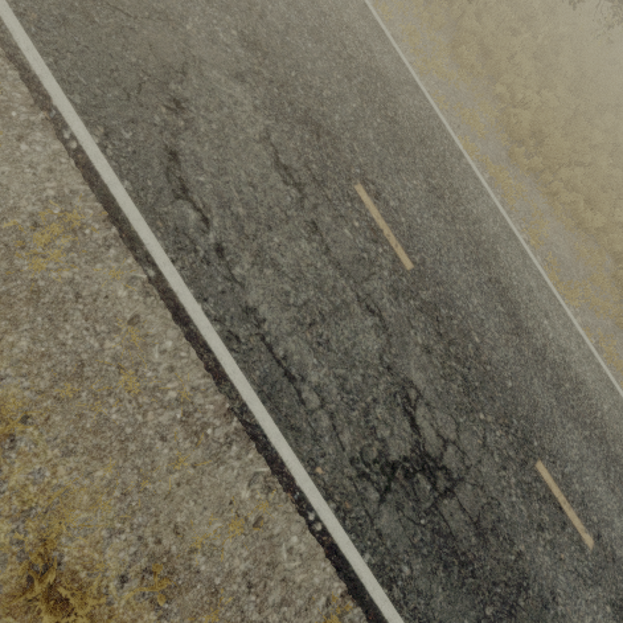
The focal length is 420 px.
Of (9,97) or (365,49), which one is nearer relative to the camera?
(9,97)

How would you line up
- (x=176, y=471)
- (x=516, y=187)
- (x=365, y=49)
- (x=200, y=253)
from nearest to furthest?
(x=176, y=471) < (x=200, y=253) < (x=365, y=49) < (x=516, y=187)

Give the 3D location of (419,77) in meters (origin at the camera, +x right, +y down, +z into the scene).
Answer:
(2.57, -5.54, 9.68)

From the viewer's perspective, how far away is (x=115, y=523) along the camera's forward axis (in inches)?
187

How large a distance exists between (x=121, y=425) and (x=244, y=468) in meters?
1.57

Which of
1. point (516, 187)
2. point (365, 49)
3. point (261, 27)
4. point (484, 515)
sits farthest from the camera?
point (516, 187)

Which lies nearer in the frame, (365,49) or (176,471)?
(176,471)

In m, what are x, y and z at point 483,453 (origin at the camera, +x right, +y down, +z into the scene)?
(2.84, 2.32, 6.98)

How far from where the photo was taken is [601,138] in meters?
12.4

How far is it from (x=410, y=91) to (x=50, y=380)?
8671 mm

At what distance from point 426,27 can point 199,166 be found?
821 cm

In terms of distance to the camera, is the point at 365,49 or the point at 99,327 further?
the point at 365,49

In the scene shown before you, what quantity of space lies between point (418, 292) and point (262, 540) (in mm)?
4452

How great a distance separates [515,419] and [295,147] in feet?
20.1

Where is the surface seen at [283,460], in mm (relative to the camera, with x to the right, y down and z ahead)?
(-353, 1931, 5602)

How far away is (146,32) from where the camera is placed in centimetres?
637

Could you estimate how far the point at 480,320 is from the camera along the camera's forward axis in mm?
7859

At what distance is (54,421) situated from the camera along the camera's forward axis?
187 inches

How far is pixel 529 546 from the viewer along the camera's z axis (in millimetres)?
6866

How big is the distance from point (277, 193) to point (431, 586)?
6.11 meters

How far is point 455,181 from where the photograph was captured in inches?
348

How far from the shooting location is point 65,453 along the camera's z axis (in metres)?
4.72

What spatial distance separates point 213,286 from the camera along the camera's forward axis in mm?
5793
